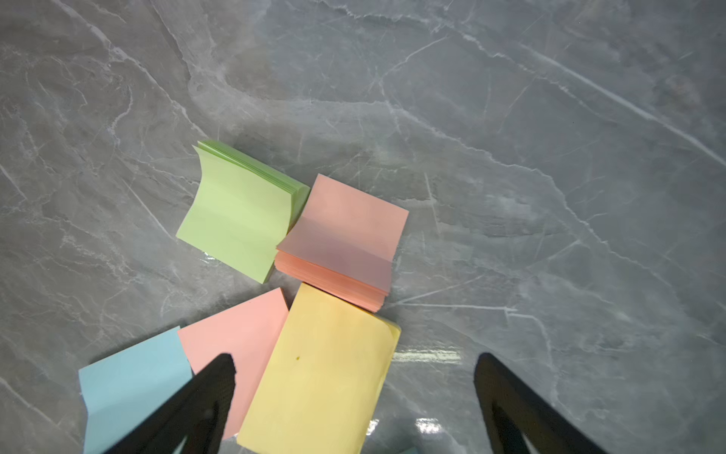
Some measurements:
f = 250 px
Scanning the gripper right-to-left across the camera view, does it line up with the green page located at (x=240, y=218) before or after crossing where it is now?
after
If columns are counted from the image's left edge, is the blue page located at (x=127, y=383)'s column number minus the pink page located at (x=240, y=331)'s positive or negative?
negative
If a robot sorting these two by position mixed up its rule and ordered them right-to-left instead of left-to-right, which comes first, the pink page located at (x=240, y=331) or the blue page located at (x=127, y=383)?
the pink page
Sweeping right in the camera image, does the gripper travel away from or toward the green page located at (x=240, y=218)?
away from
